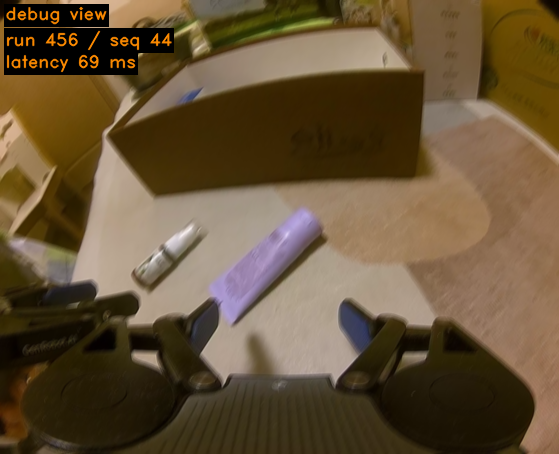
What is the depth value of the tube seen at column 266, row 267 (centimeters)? ~20.8 cm
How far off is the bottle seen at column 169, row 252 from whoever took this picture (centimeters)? ~25.0 cm
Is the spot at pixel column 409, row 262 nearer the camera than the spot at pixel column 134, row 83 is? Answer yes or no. yes
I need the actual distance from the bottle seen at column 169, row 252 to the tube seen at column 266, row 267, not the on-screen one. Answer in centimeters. ~10.9 cm
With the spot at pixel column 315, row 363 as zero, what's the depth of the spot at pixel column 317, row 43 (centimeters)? ~15.0 cm
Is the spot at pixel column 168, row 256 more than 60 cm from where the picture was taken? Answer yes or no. no
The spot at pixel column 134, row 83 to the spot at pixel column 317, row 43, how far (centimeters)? ~43.6 cm
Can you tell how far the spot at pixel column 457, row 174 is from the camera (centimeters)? ~22.7 cm
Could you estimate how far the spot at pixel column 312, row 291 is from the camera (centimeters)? ~20.6 cm
